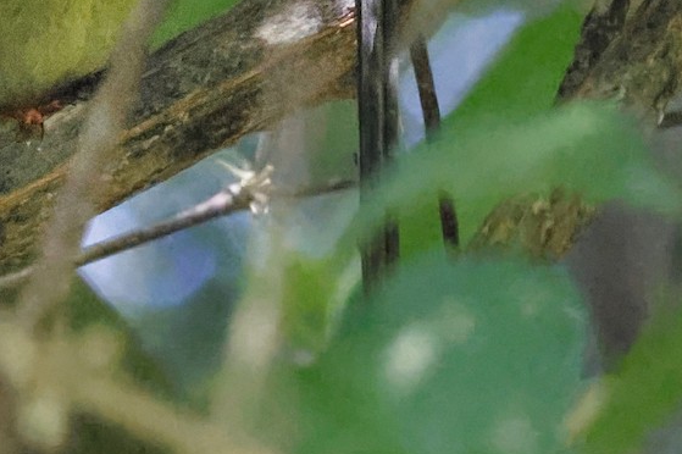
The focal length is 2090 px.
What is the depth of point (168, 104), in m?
0.736
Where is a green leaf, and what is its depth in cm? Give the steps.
Position in the image: (521, 164)
Endpoints: (366, 193), (647, 149)
Size in the image = sqrt((647 - 366)^2 + (193 - 149)^2) = 284 px
True size ≈ 6.1 cm
Depth = focal length * true size / size in the image = 2090 * 6.1 / 284 = 44.9 cm
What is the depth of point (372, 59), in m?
0.616
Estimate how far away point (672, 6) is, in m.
0.669
